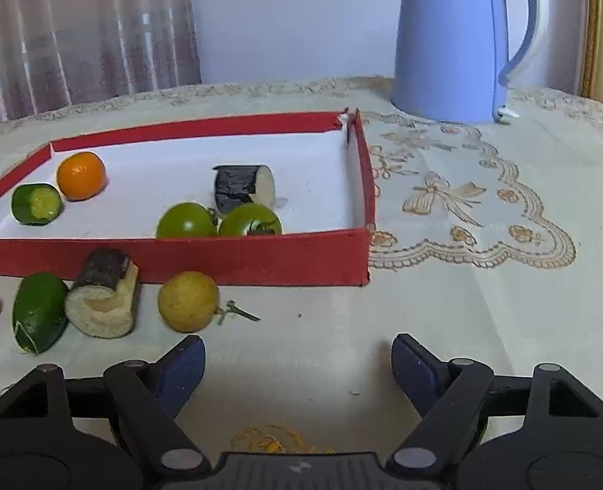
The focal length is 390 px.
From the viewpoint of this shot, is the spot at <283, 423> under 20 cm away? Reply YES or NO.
YES
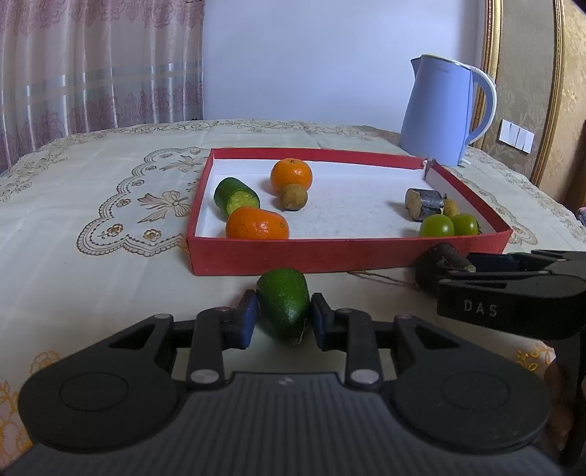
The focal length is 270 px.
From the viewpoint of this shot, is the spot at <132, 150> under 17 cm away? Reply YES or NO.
NO
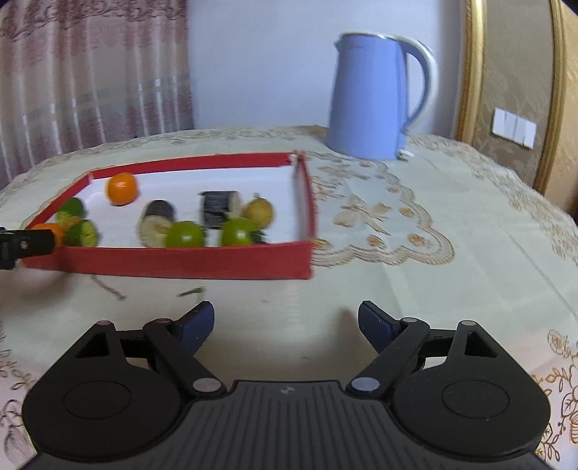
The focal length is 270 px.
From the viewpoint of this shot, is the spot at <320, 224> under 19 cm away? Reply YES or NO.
NO
